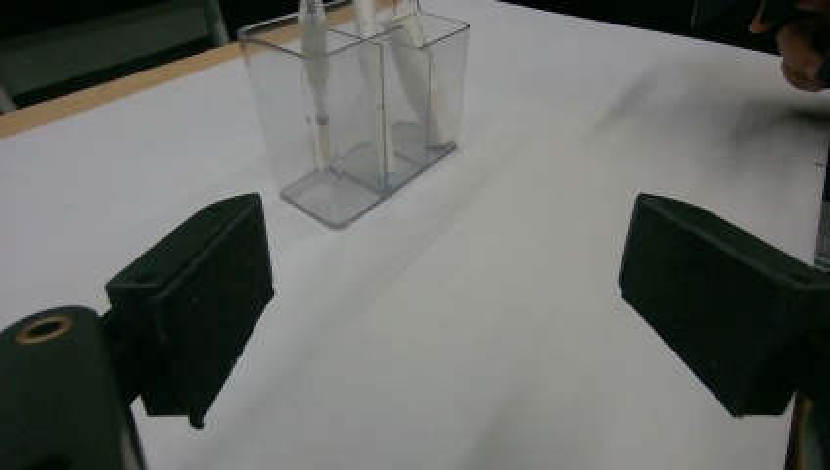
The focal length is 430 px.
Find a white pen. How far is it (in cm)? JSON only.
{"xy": [310, 32], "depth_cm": 23.5}
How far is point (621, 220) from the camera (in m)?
0.260
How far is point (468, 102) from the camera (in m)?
0.383
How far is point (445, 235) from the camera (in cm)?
24.9
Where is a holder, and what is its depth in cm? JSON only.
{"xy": [359, 94], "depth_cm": 21.2}
